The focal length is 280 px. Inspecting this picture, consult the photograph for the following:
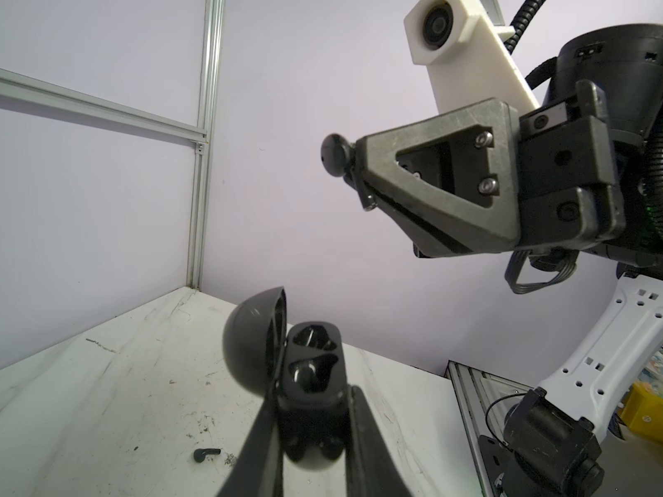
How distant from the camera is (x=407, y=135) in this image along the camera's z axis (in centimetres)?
11.9

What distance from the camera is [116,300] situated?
591 millimetres

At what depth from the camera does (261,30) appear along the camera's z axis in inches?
25.45

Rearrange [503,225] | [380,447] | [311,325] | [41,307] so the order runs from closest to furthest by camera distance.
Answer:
[380,447], [311,325], [503,225], [41,307]

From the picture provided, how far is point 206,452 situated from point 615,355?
506 millimetres

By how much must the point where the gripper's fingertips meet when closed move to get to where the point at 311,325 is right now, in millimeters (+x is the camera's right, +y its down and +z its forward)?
(-3, -22, 9)

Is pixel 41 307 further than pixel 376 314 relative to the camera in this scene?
No

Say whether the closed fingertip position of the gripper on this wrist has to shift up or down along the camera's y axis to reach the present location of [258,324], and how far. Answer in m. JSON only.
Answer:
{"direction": "up", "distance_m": 0.025}

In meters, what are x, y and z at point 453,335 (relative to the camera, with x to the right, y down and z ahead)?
(0.292, 0.197, 0.695)

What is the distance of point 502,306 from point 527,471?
0.349 meters

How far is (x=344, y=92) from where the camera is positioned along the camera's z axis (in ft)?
2.084

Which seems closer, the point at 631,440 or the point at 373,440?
the point at 373,440

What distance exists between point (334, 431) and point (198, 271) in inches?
32.74

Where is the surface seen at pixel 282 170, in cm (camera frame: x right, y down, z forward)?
(-12.7, -18.6, 70.3)

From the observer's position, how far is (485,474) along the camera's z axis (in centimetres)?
42.9

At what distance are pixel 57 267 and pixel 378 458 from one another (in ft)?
2.072

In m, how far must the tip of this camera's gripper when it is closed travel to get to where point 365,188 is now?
0.079

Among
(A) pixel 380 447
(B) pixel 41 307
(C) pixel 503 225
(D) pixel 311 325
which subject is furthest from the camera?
(B) pixel 41 307

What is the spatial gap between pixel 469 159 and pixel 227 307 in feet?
2.266

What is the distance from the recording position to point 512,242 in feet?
0.428

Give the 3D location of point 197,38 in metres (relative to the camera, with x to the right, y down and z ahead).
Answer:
(-0.316, -0.463, 0.634)

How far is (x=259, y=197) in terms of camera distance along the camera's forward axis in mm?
731

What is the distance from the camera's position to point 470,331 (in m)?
0.684

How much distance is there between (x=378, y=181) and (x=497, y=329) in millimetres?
695

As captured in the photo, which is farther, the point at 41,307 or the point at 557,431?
the point at 41,307

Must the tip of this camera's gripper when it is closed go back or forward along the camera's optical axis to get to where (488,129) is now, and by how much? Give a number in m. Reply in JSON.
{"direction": "forward", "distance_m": 0.037}

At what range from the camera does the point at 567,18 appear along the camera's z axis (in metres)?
0.529
